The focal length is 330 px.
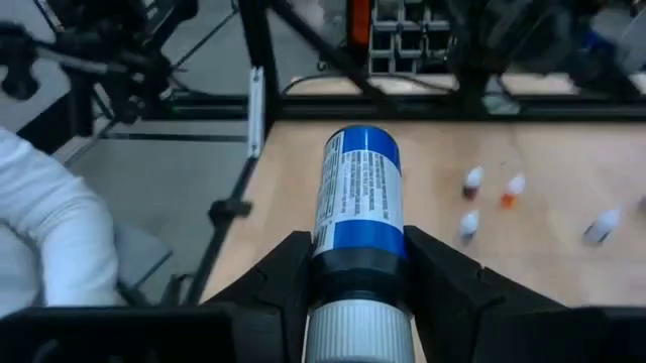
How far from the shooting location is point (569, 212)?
0.427 meters

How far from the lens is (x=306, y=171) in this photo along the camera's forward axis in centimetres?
52.9

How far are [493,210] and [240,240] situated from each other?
342mm

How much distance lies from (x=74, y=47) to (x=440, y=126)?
1.978 ft

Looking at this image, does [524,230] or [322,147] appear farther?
[322,147]

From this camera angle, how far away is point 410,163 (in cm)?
52.4

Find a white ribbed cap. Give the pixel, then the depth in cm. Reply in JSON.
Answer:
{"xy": [359, 334], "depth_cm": 7.3}

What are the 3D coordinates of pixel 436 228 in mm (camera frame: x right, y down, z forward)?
(147, 59, 425)

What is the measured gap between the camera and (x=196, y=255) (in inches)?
16.94

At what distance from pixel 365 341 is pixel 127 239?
0.442 metres

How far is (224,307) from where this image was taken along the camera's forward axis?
0.036m

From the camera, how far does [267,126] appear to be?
2.053 feet

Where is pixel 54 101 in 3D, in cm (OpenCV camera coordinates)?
(-184.0, -55.7, 220.7)

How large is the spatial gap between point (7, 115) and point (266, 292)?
270.6 centimetres

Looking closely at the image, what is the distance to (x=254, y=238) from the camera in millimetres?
437

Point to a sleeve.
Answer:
[41, 232]

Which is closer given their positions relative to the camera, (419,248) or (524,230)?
(419,248)

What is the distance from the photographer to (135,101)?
0.585 meters

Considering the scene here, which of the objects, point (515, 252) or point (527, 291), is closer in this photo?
point (527, 291)
